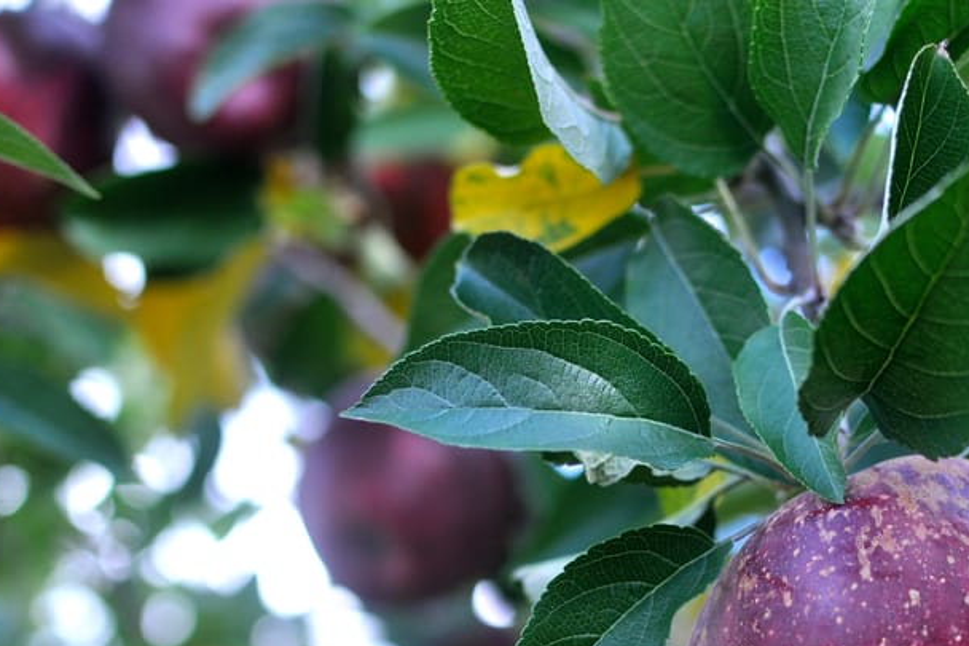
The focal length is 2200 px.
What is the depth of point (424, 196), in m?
0.705
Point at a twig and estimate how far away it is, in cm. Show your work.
Location: (346, 294)
Edges: (284, 246), (404, 343)
Span in pixels = √((404 − 284)² + (343 − 246)²) = 154 px
Real span ≈ 5.1 cm
Distance = focal length × real span / span in pixels = 2200 × 5.1 / 154 = 72.9 cm
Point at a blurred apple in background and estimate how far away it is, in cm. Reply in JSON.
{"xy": [29, 96], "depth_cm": 63.5}
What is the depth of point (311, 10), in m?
0.594
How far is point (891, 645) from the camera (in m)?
0.386
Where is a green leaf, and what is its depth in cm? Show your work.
Location: (547, 394)
Edges: (375, 382), (706, 404)
Span in pixels = √((706 − 375)² + (404 − 382)²) = 332 px
Real span ≈ 5.9 cm
Distance = focal length × real span / span in pixels = 2200 × 5.9 / 332 = 39.1 cm
